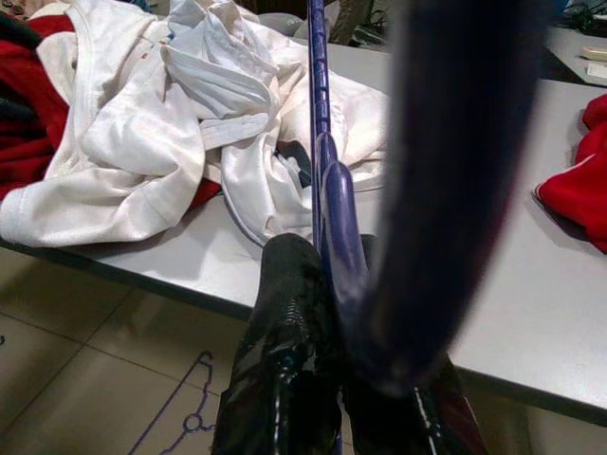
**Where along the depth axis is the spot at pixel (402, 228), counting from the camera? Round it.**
About 6 centimetres.

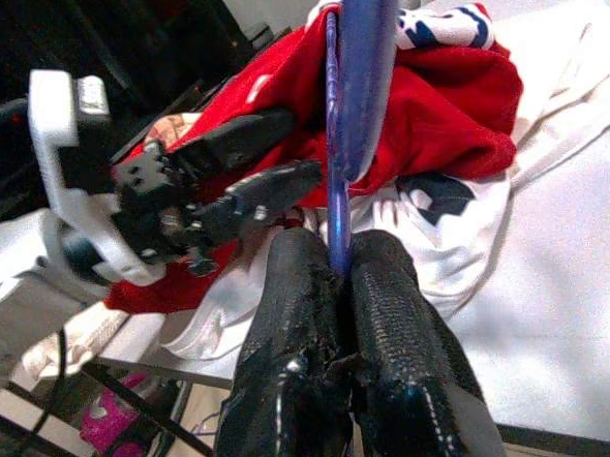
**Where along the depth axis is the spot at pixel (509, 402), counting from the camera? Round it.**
About 17 centimetres.

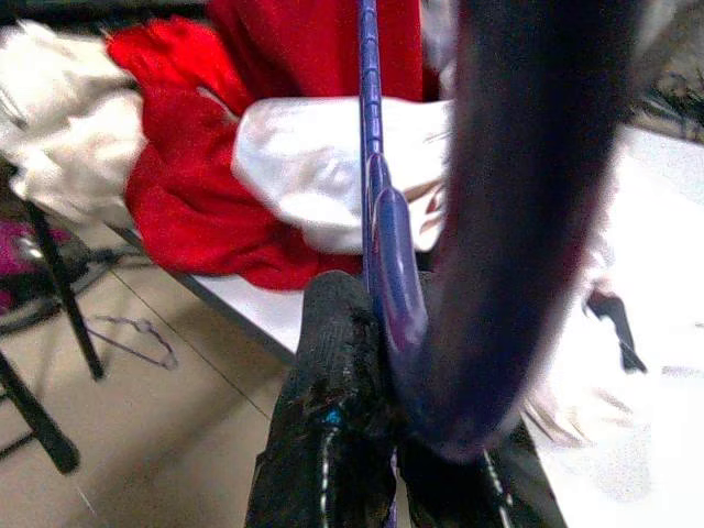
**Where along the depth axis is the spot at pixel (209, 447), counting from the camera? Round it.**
About 94 centimetres.

